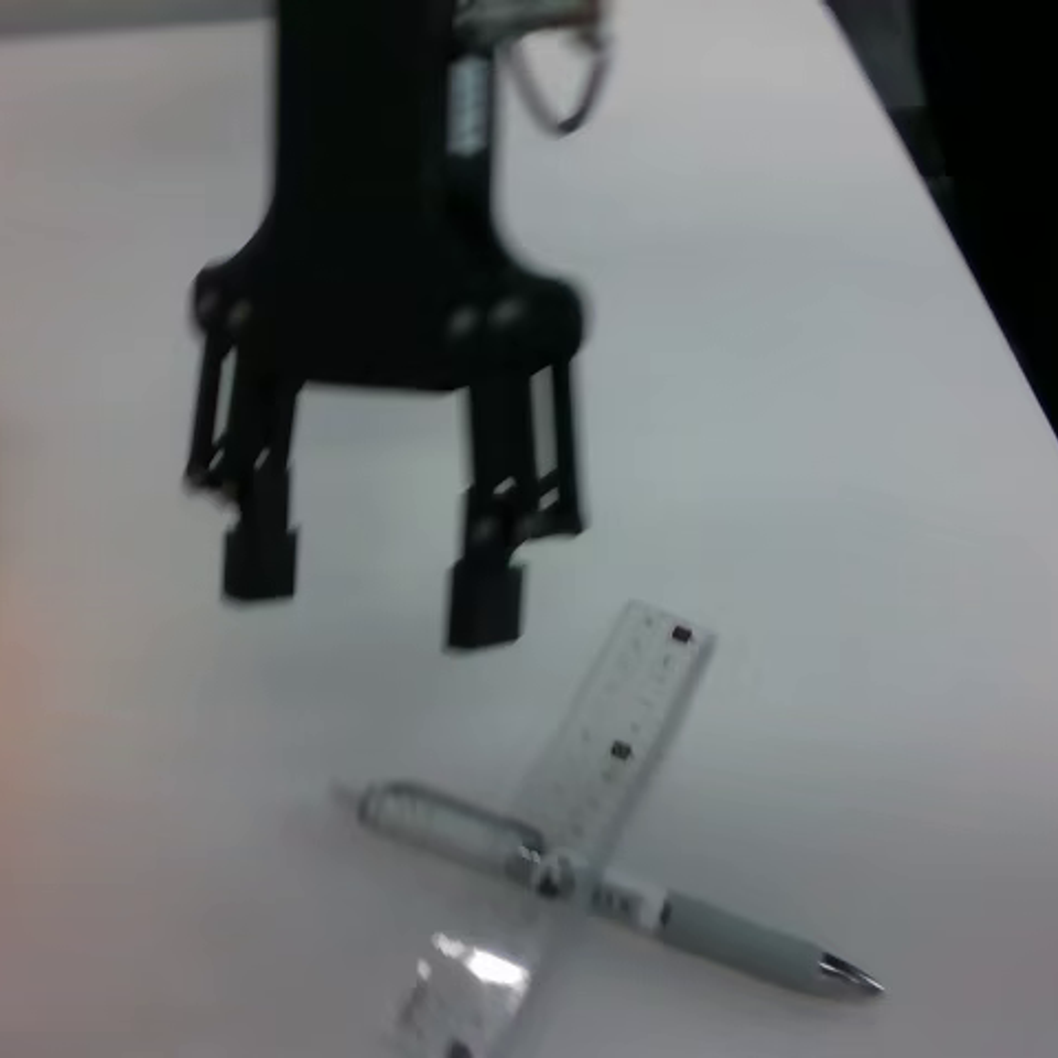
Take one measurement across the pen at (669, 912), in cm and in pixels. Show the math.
Real span ≈ 14.3 cm
Edge pixels: (357, 791), (879, 994)
Apparent span = √((879 − 357)² + (994 − 791)²) = 560 px
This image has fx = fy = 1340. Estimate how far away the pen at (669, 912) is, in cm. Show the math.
Distance = focal length × real span ÷ apparent span = 1340 × 14.3 ÷ 560 = 34.2 cm
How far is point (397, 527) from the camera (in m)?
0.440
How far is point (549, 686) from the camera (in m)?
0.400
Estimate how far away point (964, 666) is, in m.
0.403
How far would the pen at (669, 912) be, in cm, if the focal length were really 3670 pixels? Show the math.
Distance = focal length × real span ÷ apparent span = 3670 × 14.3 ÷ 560 = 93.7 cm
